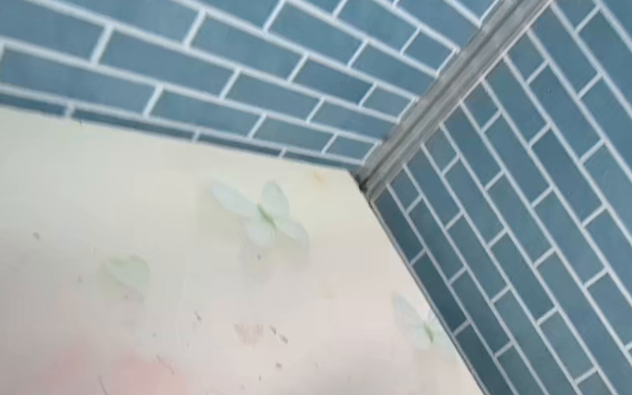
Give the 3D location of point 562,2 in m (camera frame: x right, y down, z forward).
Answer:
(0.314, -0.227, 0.694)

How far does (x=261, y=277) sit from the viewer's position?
0.55 meters

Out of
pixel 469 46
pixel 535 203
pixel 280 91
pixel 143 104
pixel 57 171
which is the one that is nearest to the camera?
pixel 57 171

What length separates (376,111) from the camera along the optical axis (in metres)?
0.77

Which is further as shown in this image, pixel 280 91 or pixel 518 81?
pixel 518 81

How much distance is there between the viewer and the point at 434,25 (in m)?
0.69

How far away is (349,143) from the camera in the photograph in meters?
0.80

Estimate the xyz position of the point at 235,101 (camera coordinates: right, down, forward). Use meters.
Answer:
(-0.076, -0.085, 0.640)

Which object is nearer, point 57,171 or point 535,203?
point 57,171

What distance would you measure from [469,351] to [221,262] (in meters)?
0.41

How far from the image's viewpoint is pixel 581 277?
2.124 feet

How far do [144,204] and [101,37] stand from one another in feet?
0.40

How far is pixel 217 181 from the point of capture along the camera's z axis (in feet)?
2.02

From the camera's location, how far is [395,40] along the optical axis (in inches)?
26.75

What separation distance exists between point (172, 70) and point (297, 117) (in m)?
0.17

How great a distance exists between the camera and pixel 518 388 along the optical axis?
27.37 inches

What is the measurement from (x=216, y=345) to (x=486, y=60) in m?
0.51

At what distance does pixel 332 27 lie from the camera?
62.0 centimetres

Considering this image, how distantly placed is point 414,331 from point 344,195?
208 mm

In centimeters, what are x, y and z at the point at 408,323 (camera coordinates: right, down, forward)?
(11.5, 14.8, 65.8)

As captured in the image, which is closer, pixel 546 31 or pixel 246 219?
pixel 246 219

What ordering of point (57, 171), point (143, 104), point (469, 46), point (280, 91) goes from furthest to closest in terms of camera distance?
point (469, 46) > point (280, 91) > point (143, 104) > point (57, 171)

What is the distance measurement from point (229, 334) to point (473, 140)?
452 millimetres
